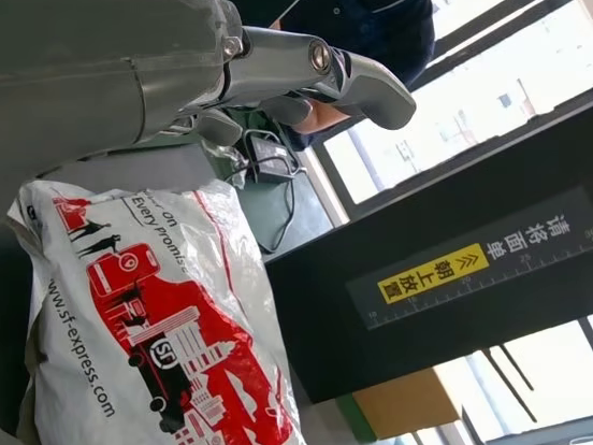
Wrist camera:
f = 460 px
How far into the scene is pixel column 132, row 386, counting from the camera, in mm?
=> about 230 mm
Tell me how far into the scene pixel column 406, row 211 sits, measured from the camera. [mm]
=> about 413 mm
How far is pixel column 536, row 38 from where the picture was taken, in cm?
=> about 271.6 cm
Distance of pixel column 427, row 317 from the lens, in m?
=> about 0.421 m
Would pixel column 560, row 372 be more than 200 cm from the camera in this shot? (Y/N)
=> Y
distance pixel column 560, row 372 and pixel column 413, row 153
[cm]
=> about 164.4 cm
